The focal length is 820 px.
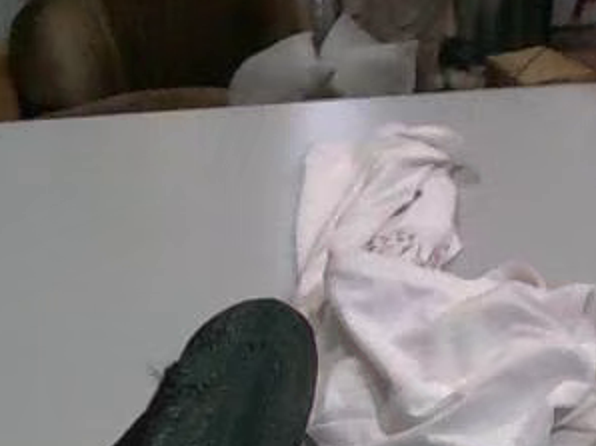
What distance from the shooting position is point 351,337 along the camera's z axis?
13.64 inches

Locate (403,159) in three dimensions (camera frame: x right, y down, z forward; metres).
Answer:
(0.079, -0.047, 0.608)

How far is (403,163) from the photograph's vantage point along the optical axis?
605 mm

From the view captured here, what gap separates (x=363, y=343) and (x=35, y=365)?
0.19m

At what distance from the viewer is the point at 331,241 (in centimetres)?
49.8

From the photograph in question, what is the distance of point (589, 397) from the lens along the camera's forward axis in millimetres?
314

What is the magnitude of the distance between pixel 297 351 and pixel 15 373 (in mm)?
374

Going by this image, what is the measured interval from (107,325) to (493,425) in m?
0.25

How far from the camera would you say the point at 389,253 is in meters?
0.47

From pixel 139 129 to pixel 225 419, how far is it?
839 millimetres

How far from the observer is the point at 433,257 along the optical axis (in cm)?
49.1

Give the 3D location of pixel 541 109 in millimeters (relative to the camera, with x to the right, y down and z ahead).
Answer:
(262, -123, 859)

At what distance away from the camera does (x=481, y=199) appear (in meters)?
0.61

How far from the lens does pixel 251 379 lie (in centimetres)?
7.8

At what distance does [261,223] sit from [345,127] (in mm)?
287

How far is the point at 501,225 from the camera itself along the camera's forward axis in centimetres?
56.8

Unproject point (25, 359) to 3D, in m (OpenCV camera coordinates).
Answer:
(-0.143, 0.073, 0.443)
